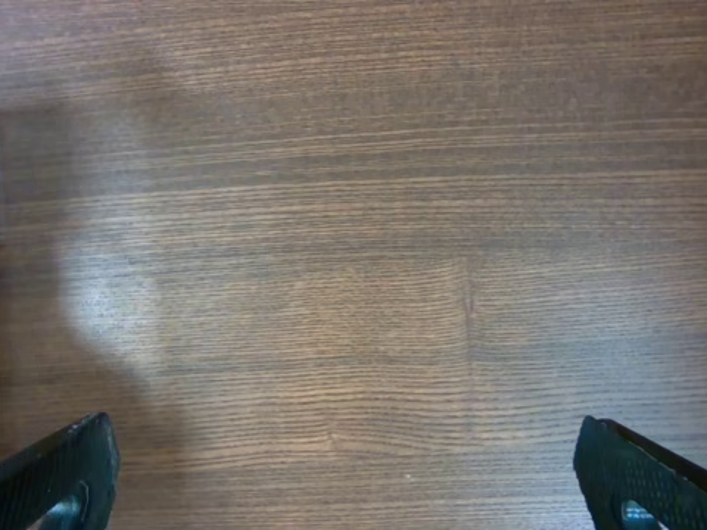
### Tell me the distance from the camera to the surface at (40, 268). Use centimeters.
26.1 cm

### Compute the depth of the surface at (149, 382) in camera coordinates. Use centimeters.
25.7 cm

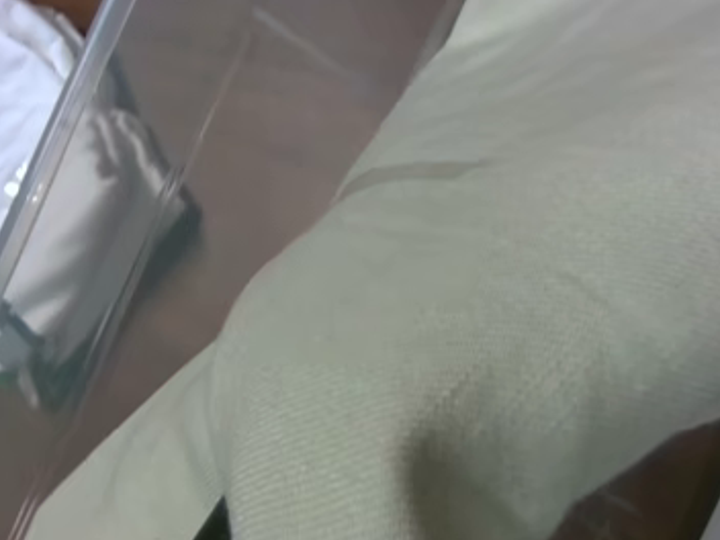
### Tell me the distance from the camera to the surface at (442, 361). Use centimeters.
7.8 cm

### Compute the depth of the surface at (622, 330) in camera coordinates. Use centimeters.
8.2 cm

